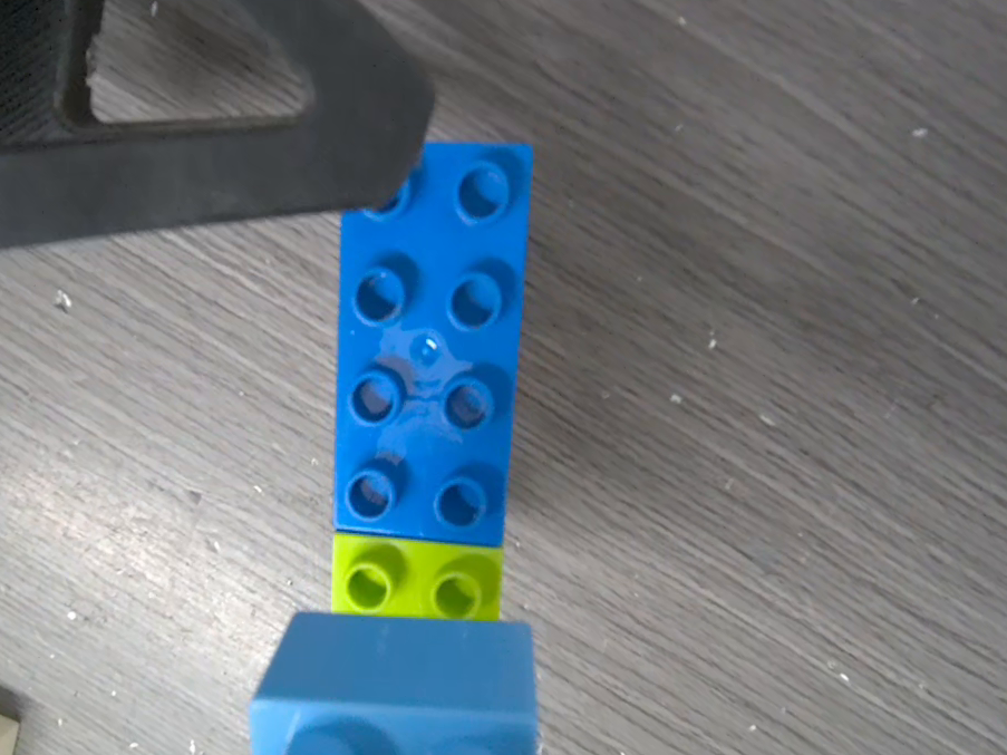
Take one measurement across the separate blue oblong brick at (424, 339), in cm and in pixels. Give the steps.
Physical size ≈ 2.5 cm
Opposite edges: (339, 334), (518, 346)
Apparent size = √((518 − 339)² + (346 − 334)²) = 179 px
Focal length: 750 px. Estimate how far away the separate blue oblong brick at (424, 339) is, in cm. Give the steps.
Distance from the camera = focal length × physical size / apparent size = 750 × 2.5 / 179 = 10.5 cm
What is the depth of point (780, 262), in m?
0.170
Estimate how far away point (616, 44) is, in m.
0.166
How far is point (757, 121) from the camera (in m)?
0.165
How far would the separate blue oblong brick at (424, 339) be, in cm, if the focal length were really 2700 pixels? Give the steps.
Distance from the camera = focal length × physical size / apparent size = 2700 × 2.5 / 179 = 37.7 cm
